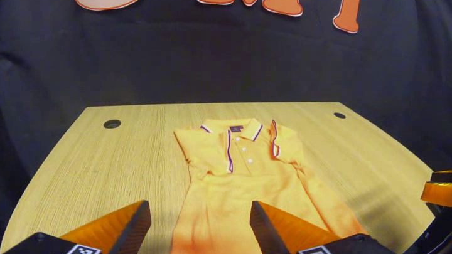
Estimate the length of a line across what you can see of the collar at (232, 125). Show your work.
Real span ≈ 16.0 cm
Edge pixels: (204, 120), (261, 131)
Apparent span = √((261 - 204)² + (131 - 120)²) = 58 px
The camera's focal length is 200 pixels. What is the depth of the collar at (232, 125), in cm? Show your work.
Depth = focal length × real span / apparent span = 200 × 16.0 / 58 = 55.2 cm
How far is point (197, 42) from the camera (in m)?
0.565
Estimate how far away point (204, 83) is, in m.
0.645
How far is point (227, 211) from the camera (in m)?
0.298
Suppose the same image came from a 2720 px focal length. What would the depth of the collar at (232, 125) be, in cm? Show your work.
Depth = focal length × real span / apparent span = 2720 × 16.0 / 58 = 750.3 cm
